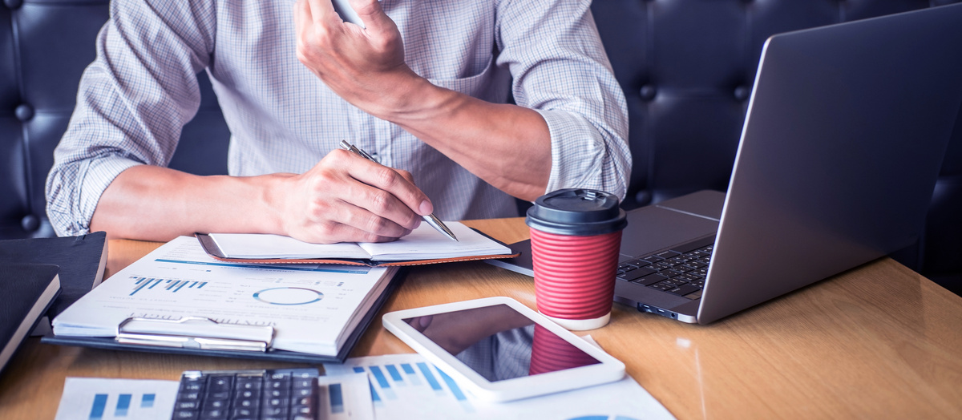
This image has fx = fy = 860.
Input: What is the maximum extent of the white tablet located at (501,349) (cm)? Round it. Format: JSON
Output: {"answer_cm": 19}
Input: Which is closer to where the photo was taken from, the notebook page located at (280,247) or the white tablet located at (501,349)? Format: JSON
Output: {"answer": "white tablet"}
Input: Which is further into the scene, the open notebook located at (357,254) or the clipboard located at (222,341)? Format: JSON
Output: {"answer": "open notebook"}
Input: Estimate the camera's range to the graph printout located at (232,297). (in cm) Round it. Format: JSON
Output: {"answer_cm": 71}
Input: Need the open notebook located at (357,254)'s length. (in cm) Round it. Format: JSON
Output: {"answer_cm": 29}
